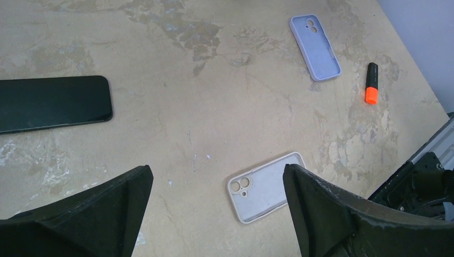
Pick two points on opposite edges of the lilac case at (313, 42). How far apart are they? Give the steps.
Real span ≈ 15.9 cm
Edge pixels: (301, 15), (329, 79)
Apparent span = √((329 - 301)² + (79 - 15)²) = 70 px
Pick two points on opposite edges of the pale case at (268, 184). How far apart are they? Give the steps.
Real span ≈ 7.8 cm
Edge pixels: (260, 165), (278, 207)
Apparent span = √((278 - 260)² + (207 - 165)²) = 46 px
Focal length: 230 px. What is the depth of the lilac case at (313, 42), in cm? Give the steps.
Distance from the camera = focal length × real span / apparent span = 230 × 15.9 / 70 = 52.2 cm
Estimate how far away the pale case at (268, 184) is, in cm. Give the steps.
Distance from the camera = focal length × real span / apparent span = 230 × 7.8 / 46 = 39.0 cm
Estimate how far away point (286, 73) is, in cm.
46.1
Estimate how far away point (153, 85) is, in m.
0.37
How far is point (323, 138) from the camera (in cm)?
45.3
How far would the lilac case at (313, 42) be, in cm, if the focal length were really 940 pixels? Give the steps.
Distance from the camera = focal length × real span / apparent span = 940 × 15.9 / 70 = 213.5 cm
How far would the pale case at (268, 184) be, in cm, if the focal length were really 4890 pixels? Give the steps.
Distance from the camera = focal length × real span / apparent span = 4890 × 7.8 / 46 = 829.2 cm
